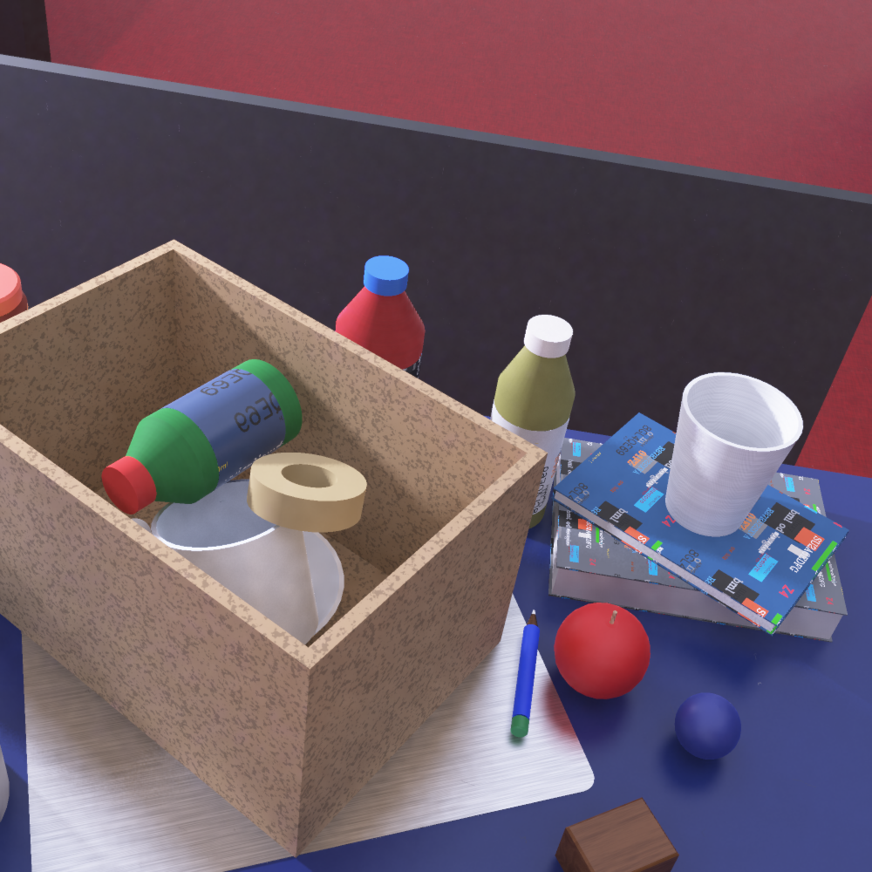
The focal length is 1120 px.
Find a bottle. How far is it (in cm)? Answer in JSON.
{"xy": [205, 438], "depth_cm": 63.0}
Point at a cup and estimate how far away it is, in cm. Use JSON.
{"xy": [718, 466], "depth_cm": 72.9}
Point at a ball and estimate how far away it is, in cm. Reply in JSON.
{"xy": [707, 725], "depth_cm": 66.7}
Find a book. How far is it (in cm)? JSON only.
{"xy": [714, 566], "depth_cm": 75.9}
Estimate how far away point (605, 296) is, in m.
1.141
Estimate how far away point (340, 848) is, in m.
0.619
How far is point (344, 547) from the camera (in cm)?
78.2
